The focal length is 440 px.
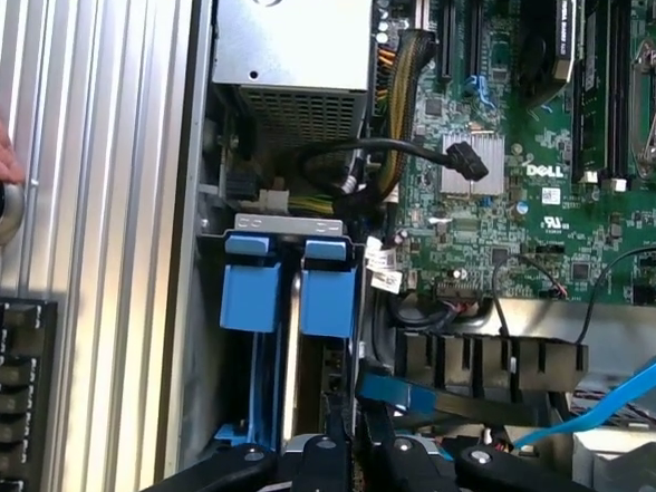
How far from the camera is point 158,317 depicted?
0.338 meters

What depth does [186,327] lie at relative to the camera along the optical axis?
6.55 inches

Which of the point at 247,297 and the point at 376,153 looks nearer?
the point at 247,297

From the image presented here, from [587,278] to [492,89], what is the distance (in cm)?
15.4

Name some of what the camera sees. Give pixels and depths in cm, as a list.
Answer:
- disk (328,293): 18.0 cm

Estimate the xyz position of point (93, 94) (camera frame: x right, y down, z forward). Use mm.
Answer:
(-191, -123, 348)

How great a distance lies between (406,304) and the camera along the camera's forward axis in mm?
319

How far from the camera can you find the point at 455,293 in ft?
1.025

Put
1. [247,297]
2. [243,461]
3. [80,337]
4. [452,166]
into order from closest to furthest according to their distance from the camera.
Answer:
[243,461] < [247,297] < [452,166] < [80,337]

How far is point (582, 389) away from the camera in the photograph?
322 millimetres

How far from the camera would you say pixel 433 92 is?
0.325 metres

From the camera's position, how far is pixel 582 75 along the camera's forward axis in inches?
12.48

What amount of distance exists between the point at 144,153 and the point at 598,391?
0.388 m

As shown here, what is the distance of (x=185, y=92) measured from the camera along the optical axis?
0.170 meters

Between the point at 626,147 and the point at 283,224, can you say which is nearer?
the point at 283,224

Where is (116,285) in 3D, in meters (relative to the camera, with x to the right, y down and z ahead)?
(-0.166, 0.031, 0.339)

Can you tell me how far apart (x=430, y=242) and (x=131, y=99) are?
0.859ft

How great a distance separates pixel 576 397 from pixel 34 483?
38.2 cm
